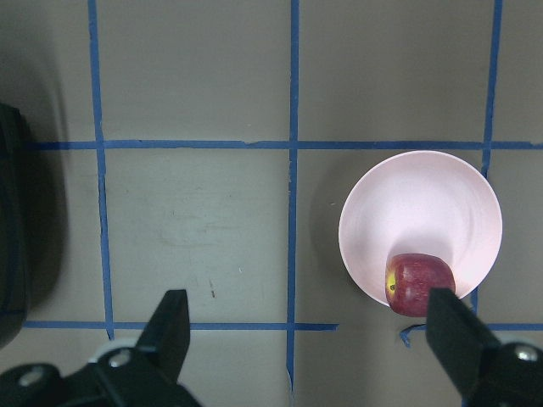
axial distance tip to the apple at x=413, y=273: 26.9 cm.
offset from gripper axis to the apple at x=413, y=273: Right by 13.2 cm and down by 9.7 cm.
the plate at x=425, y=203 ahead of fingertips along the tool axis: 34.2 cm.
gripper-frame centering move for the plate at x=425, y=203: Right by 16.5 cm and down by 3.3 cm.
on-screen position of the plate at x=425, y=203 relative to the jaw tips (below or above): Above.
